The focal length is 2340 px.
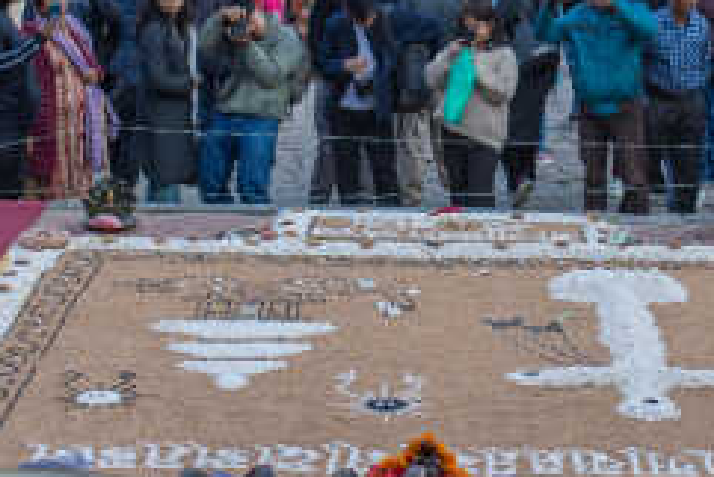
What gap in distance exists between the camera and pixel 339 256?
11.7 m

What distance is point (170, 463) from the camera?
894 cm

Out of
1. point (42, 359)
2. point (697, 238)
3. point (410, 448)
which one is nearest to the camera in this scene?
point (410, 448)

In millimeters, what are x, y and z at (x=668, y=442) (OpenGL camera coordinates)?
(1218, -800, -9189)

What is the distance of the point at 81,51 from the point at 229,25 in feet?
2.76

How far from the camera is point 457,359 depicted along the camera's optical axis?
1018 centimetres

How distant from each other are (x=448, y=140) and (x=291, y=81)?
3.04ft

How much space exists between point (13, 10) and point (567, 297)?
12.5ft

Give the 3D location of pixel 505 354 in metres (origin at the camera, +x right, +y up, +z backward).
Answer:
(0.65, -0.51, -10.27)

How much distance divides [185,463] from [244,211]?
3.78m

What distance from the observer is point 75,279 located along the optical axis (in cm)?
1128

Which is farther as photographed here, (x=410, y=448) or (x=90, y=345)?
(x=90, y=345)

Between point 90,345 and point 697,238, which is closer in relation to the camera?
point 90,345

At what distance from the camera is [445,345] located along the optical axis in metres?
10.4

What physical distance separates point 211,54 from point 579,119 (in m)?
2.08

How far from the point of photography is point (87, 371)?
9958 mm

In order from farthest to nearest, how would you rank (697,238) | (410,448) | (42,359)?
(697,238)
(42,359)
(410,448)

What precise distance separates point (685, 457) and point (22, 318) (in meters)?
3.24

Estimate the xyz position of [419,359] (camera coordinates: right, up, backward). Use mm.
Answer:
(270, -525, -10170)

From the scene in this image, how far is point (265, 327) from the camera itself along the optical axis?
34.6 feet

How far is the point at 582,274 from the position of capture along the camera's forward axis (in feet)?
37.3

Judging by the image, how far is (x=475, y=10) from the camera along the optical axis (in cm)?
1250
